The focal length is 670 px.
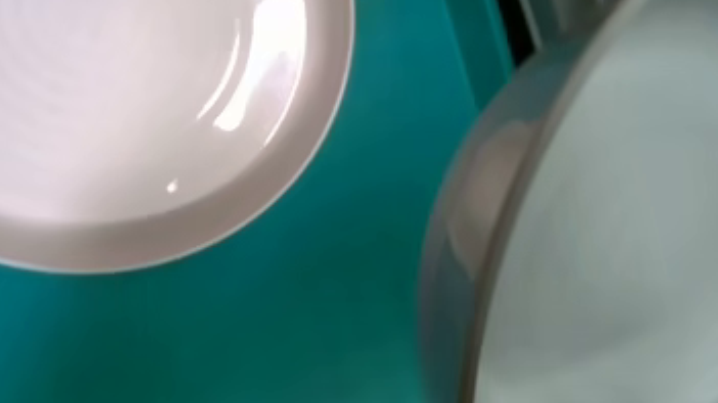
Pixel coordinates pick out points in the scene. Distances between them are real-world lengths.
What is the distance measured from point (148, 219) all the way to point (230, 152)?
40 mm

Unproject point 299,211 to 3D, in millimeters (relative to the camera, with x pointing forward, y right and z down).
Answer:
(278, -23, 5)

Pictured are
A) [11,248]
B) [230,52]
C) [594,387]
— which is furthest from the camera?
[230,52]

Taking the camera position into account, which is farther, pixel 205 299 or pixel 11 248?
pixel 205 299

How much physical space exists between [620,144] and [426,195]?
0.590 ft

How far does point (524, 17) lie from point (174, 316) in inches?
7.12

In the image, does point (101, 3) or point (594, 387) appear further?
point (101, 3)

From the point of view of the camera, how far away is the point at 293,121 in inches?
10.49

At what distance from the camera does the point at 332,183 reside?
280mm

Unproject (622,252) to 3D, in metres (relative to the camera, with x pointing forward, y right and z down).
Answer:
(0.114, 0.047, 0.009)

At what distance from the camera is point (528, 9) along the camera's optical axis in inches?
10.11

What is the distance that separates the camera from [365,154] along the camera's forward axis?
0.28 metres

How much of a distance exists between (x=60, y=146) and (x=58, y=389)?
93 mm

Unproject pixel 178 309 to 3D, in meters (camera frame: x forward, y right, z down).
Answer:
(0.272, -0.070, 0.043)

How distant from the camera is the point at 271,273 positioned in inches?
10.90

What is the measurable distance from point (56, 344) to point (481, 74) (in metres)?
0.20

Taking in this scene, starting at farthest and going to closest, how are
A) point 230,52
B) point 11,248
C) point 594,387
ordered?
point 230,52, point 11,248, point 594,387

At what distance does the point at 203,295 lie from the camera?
0.27 metres

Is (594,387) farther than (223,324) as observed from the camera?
No

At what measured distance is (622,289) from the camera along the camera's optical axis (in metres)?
0.12

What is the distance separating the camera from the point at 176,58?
26.6 centimetres

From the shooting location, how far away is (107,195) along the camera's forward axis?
0.858 feet

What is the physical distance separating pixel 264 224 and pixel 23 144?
0.293 feet
